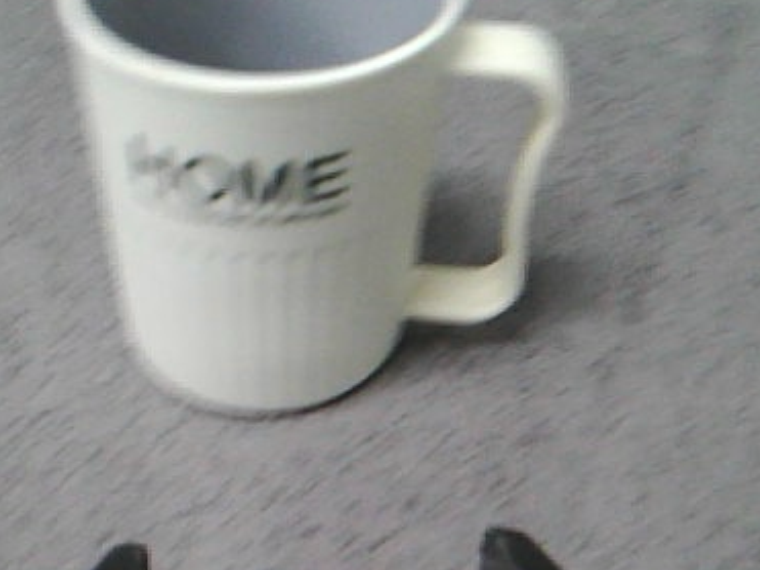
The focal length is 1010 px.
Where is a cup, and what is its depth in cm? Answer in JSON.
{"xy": [267, 46], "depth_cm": 26.3}
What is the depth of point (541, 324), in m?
0.282
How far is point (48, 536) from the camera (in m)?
0.231
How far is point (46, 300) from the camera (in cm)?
28.5
